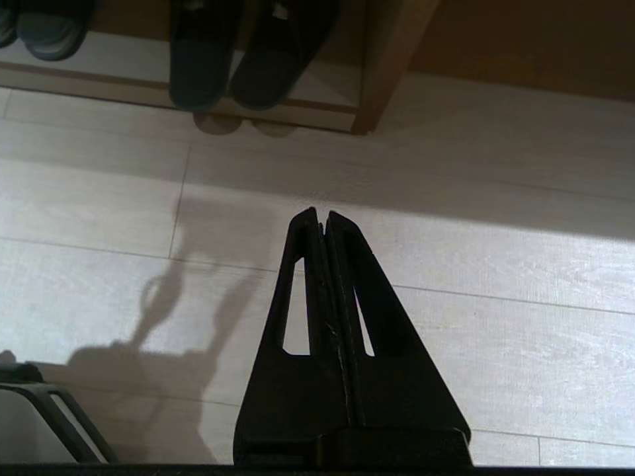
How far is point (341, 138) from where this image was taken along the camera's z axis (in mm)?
727

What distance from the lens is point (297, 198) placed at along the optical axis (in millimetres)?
691

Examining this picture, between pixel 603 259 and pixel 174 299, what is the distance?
0.702m

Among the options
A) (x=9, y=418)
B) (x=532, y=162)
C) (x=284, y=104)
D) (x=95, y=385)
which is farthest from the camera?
(x=532, y=162)

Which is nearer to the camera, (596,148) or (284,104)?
(284,104)

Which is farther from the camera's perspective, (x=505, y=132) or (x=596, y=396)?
(x=505, y=132)

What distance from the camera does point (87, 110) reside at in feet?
2.228

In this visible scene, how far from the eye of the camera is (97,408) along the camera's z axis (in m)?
0.571

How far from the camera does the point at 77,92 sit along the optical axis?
66.5cm

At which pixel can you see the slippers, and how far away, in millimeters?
(245, 62), 641 millimeters

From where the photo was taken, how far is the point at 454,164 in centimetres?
74.2

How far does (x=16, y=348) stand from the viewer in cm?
57.5

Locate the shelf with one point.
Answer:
[288, 112]

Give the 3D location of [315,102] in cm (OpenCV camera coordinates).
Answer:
(-0.4, -20.8, 65.2)

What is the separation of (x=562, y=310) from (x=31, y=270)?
2.720ft

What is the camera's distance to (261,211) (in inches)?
26.66

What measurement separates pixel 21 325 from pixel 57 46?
0.411 meters

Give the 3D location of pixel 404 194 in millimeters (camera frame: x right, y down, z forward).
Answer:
(142, -72, 717)
